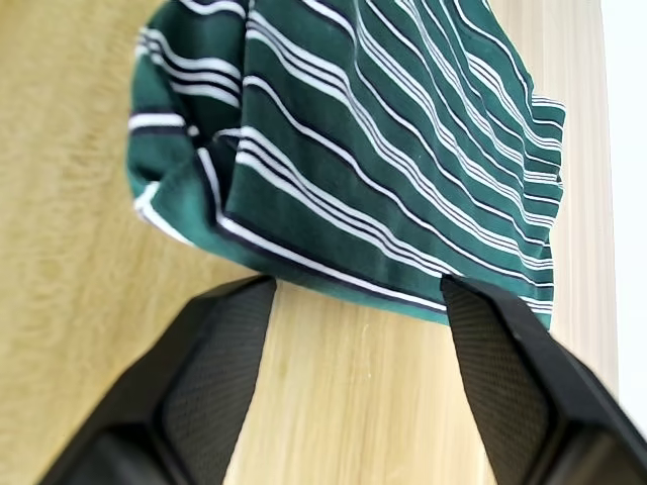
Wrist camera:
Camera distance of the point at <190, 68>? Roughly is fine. 9 cm
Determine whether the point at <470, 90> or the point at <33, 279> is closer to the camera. The point at <33, 279>
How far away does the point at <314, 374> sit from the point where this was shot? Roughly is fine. 12 cm
